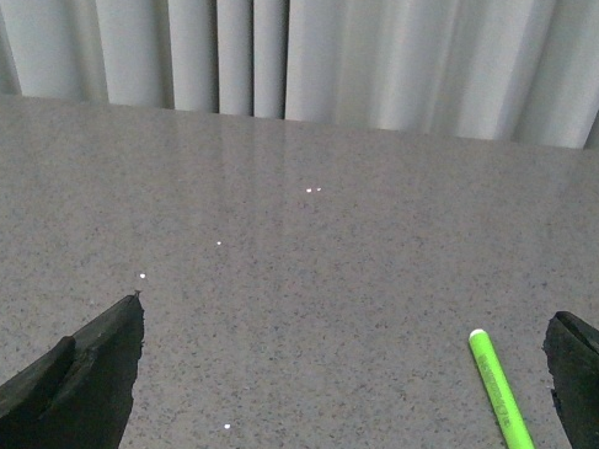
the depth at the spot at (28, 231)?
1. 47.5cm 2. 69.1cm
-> 1
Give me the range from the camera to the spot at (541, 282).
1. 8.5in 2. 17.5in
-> 2
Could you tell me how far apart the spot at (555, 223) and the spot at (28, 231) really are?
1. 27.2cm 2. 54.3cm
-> 2
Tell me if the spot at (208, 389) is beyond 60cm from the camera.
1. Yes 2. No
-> 2
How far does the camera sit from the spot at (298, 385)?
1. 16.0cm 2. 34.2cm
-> 2
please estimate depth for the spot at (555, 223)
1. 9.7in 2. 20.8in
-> 2
